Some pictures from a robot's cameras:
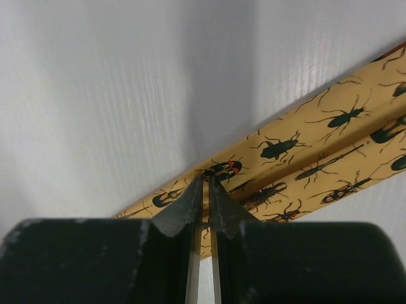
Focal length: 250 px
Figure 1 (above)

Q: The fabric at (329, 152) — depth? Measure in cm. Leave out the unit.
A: 14.0
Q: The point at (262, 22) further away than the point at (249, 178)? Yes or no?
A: No
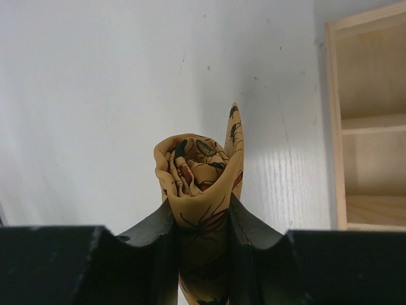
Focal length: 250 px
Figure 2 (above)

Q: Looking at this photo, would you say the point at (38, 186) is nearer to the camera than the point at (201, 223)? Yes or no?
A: No
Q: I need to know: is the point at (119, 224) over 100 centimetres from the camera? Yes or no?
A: No
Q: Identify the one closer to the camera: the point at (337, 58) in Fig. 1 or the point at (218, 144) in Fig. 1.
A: point at (337, 58) in Fig. 1
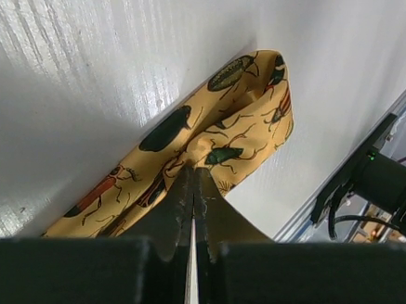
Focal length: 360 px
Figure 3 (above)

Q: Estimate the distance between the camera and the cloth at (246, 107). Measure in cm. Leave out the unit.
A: 15.1
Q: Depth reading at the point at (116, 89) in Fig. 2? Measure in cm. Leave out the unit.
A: 36.3
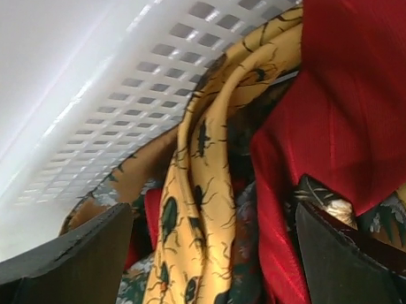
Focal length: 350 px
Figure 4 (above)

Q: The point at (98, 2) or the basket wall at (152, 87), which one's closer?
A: point at (98, 2)
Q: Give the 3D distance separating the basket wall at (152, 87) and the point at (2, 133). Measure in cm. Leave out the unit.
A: 8.1
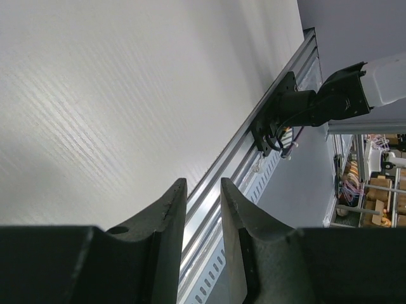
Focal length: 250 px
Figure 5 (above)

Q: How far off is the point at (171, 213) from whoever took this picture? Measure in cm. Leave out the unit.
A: 9.2
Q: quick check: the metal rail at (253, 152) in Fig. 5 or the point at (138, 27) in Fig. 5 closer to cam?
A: point at (138, 27) in Fig. 5
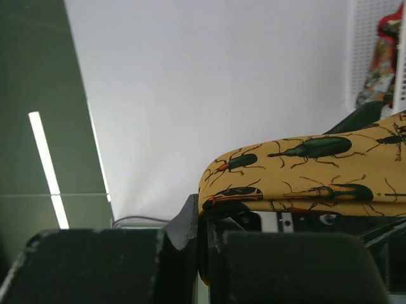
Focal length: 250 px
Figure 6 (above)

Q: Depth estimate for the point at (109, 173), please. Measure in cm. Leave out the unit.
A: 89.3
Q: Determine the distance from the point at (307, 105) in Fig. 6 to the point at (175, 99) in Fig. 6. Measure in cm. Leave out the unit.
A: 39.1
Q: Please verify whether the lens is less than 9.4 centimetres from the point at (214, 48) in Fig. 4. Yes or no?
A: No
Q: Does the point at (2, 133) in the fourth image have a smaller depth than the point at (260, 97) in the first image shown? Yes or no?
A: No
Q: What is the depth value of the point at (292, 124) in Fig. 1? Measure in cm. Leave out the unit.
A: 13.5
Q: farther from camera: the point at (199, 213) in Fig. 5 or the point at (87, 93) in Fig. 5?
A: point at (199, 213) in Fig. 5
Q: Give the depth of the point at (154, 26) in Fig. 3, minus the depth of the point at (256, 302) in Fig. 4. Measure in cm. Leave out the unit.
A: -11.1
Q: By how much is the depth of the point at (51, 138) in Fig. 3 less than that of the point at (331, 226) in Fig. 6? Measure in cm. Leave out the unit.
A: 12.9
